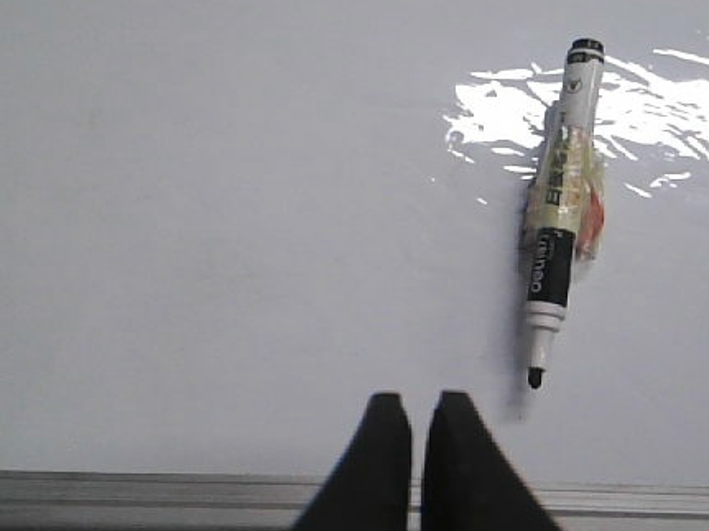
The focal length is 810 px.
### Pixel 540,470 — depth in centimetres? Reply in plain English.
28.8cm from the camera.

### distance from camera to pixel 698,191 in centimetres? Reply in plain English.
I'd estimate 31.9cm.

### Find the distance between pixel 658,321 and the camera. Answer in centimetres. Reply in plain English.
Estimated at 30.3cm.

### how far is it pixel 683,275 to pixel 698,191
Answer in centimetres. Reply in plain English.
They're about 3.7cm apart.

